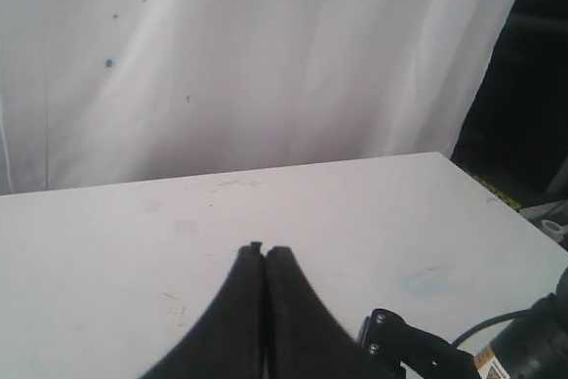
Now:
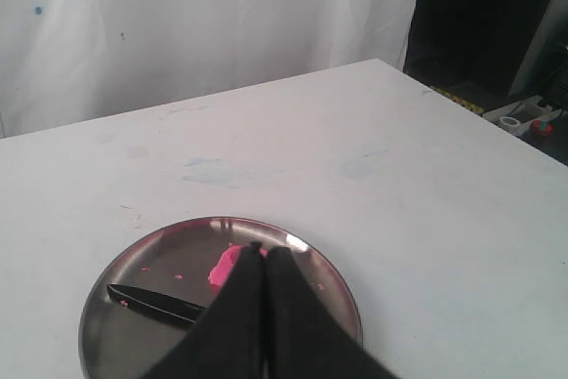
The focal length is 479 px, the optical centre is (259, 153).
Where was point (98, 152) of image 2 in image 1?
[144, 222]
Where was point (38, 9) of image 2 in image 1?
[109, 61]
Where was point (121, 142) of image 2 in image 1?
[169, 212]
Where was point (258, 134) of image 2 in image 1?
[313, 223]
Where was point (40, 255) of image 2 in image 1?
[71, 346]
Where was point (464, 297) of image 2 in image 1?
out of view
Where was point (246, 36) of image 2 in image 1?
[308, 112]
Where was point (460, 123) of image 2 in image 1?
[529, 242]
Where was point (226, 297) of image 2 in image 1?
on the gripper
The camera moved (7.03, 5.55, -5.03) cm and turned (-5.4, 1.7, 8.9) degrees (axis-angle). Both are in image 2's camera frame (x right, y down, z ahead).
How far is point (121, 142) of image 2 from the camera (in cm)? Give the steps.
Match in image 1: (169, 212)
Lens distortion: small
Without the rotation = (169, 212) rotated by (5.4, -1.7, -8.9) degrees = (162, 181)
Disparity in x = 162 − 121 = 41 px
Pixels from centre = 162 − 259 = -97 px
Depth = (focal length × move right − pixels from centre × move ahead) ÷ disparity = (479 × 7.03 − (-97) × (-5.03)) ÷ 41 = (3367.37 − 487.91) ÷ 41 = 2879.46 ÷ 41 = 70.2 cm
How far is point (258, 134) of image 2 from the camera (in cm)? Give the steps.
Match in image 1: (313, 223)
Lens distortion: small
Without the rotation = (313, 223) rotated by (5.4, -1.7, -8.9) degrees = (305, 169)
Disparity in x = 305 − 258 = 47 px
Pixels from centre = 305 − 259 = 46 px
Depth = (focal length × move right − pixels from centre × move ahead) ÷ disparity = (479 × 7.03 − 46 × (-5.03)) ÷ 47 = (3367.37 − (-231.38)) ÷ 47 = 3598.75 ÷ 47 = 76.6 cm
